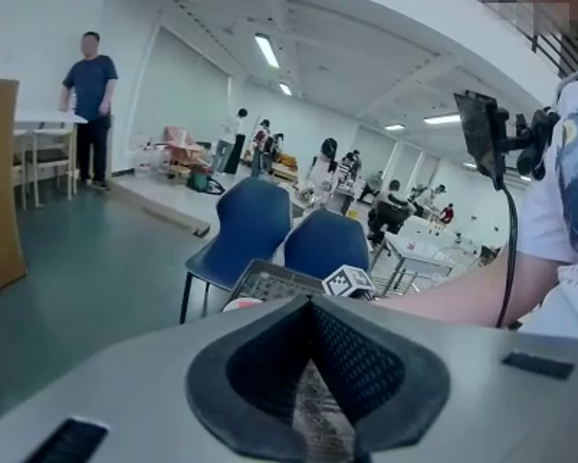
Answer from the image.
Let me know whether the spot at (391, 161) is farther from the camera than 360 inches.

No.

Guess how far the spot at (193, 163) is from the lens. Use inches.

149.4 inches.

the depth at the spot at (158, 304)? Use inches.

51.6 inches.

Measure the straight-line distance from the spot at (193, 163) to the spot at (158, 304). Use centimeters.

318.3 centimeters.

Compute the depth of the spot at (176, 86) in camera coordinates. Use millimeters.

3356 millimeters.

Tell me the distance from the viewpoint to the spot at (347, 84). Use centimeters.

377.9 centimeters.

